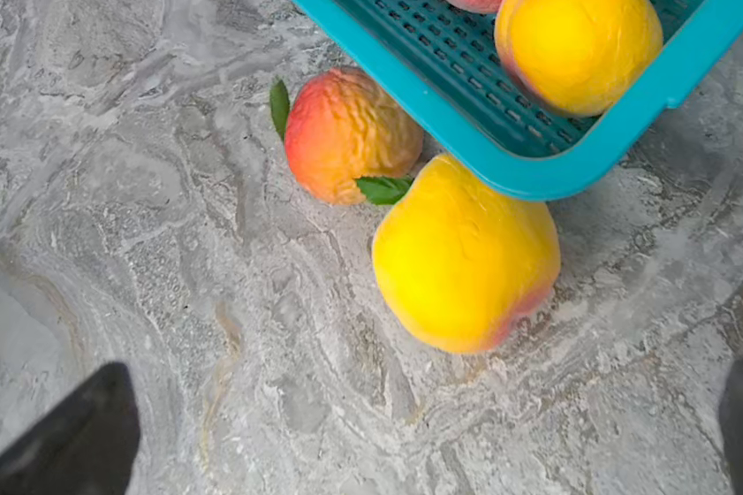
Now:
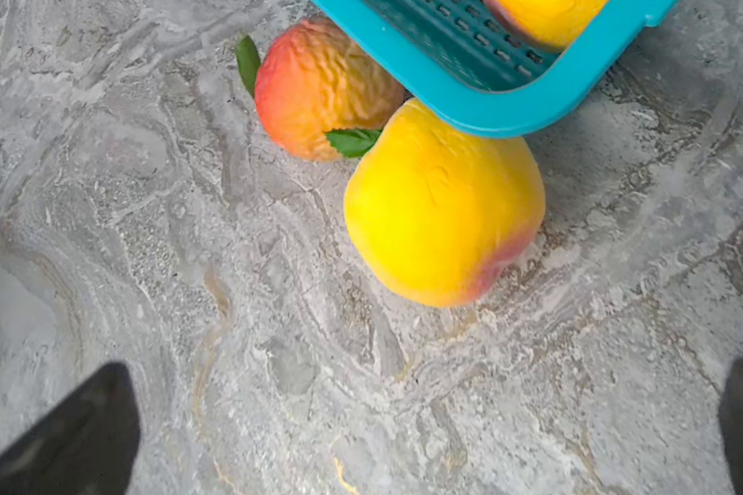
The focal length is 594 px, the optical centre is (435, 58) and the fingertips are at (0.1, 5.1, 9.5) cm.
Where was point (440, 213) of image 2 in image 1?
[469, 264]
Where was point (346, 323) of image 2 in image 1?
[359, 364]
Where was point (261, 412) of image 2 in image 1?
[270, 449]
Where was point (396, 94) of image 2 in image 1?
[418, 145]
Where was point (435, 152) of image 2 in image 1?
[466, 207]
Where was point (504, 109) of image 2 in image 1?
[539, 174]
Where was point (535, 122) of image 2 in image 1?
[568, 189]
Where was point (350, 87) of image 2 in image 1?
[378, 136]
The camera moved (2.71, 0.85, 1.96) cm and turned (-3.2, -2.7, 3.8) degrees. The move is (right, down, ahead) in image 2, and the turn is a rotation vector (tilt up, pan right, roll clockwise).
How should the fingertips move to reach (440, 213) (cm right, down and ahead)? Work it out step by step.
Match in image 1: (469, 264)
Lens distortion: small
Without the rotation = (469, 264) rotated by (3.2, 2.7, -3.8) degrees = (509, 225)
Shift in x = 509 - 440 = 69 px
Pixels from centre = 509 - 435 = 74 px
Depth = (focal length * move right - pixels from centre * move ahead) / shift = (594 * 2.71 - 74 * 1.96) / 69 = (1609.74 - 145.04) / 69 = 1464.7 / 69 = 21.2 cm
Right of the camera ≈ 0.2 cm
Down from the camera ≈ 5.2 cm
From the fingertips = (right, down, depth) - fingertips = (0.2, 5.2, 21.2) - (0.1, 5.1, 9.5) = (0.1, 0.1, 11.7) cm
If I closed now, would that point be between the fingertips? no
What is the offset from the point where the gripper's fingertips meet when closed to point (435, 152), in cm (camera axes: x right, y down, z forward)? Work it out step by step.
Match in image 1: (466, 207)
Lens distortion: small
Without the rotation = (466, 207) rotated by (3.2, 2.7, -3.8) degrees = (502, 169)
Shift in x = 502 - 435 = 67 px
Pixels from centre = 502 - 435 = 67 px
Depth = (focal length * move right - pixels from centre * move ahead) / shift = (594 * 2.71 - 67 * 1.96) / 67 = (1609.74 - 131.32) / 67 = 1478.42 / 67 = 22.1 cm
Right of the camera ≈ 0.0 cm
Down from the camera ≈ 3.3 cm
From the fingertips = (right, down, depth) - fingertips = (0.0, 3.3, 22.1) - (0.1, 5.1, 9.5) = (-0.1, -1.8, 12.6) cm
If I closed now, would that point be between the fingertips? no
